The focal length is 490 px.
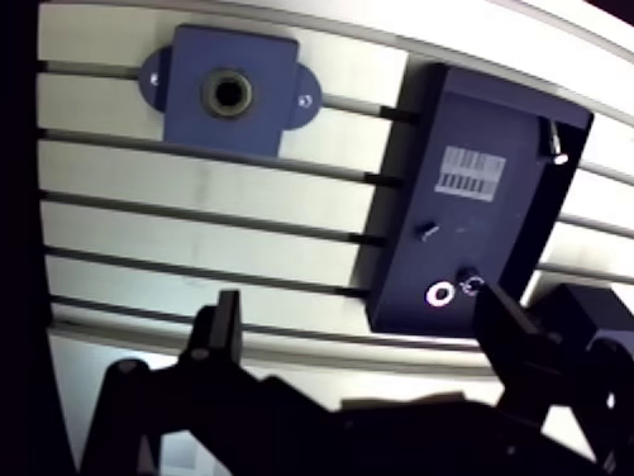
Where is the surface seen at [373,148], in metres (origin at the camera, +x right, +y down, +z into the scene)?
(0.040, -0.062, 0.336)

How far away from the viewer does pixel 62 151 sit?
310mm

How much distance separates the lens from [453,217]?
36.2 cm

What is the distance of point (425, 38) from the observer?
11.75 inches

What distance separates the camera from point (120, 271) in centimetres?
36.6

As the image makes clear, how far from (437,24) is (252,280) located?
0.782 feet

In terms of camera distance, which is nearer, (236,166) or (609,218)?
(236,166)

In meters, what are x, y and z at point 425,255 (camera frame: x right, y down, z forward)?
(0.086, 0.013, 0.378)

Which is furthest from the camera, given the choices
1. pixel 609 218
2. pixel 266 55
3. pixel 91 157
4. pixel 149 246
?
pixel 609 218

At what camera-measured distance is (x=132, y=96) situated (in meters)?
0.30

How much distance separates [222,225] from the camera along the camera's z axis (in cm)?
35.5

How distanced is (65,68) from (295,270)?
23.1 centimetres

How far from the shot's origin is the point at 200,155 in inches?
12.94

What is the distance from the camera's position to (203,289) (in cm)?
38.1

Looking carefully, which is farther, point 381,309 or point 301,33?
point 381,309

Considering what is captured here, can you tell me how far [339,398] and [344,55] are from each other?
0.31 metres

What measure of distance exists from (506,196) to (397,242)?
98mm

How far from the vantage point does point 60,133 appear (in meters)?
0.31

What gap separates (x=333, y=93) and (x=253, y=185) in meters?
0.09

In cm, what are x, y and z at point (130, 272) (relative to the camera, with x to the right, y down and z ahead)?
(-14.8, 2.8, 36.7)

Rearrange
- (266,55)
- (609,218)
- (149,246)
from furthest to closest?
(609,218), (149,246), (266,55)

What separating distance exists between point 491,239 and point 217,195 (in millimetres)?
218
